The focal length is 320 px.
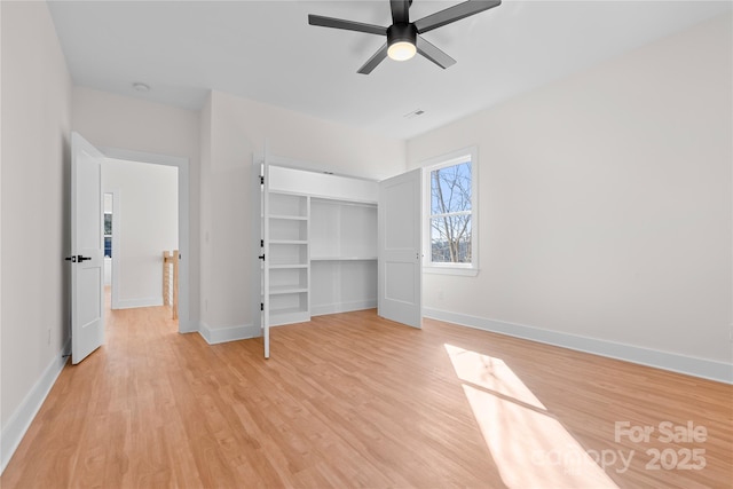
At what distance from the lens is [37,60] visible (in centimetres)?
221

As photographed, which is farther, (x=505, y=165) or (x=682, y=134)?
(x=505, y=165)

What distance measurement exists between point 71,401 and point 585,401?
346cm

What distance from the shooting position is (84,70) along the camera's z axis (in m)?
3.25

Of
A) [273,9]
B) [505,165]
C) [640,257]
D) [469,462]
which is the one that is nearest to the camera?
[469,462]

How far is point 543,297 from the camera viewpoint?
3.62 m

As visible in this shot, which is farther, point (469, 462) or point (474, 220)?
point (474, 220)

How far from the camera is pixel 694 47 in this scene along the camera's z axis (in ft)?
8.75

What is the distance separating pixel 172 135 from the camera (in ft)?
13.4

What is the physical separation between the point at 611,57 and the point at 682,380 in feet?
9.55

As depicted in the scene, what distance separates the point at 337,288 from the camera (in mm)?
5340

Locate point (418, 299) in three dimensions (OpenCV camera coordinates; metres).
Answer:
(0.69, 0.73, 4.30)

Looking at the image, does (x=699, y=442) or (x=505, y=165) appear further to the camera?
(x=505, y=165)

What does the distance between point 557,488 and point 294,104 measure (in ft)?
14.1

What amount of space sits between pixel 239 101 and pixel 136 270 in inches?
157

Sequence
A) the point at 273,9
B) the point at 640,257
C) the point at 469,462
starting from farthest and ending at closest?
the point at 640,257
the point at 273,9
the point at 469,462

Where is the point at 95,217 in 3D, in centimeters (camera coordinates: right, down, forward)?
(-285, -29, 340)

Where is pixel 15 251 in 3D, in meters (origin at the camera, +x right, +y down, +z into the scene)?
(-1.97, 0.04, 1.81)

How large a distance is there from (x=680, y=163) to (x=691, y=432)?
2149mm

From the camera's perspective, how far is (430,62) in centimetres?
315

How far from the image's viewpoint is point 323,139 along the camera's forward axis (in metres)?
4.64

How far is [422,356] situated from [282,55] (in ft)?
10.4

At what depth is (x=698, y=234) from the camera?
264 centimetres
